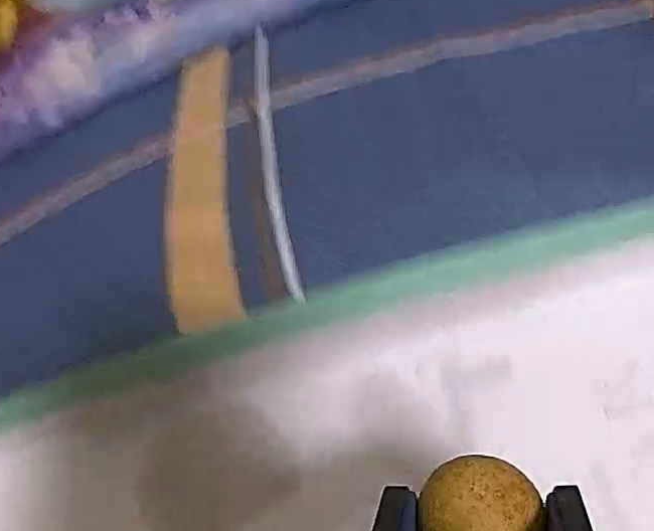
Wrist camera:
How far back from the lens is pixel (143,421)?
20.2 cm
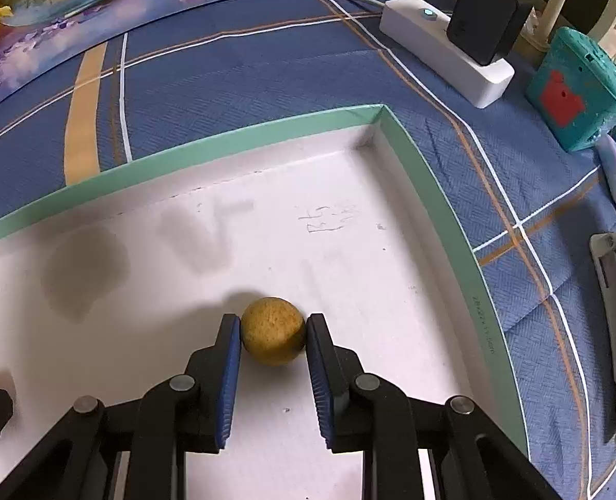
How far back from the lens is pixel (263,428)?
11.6 cm
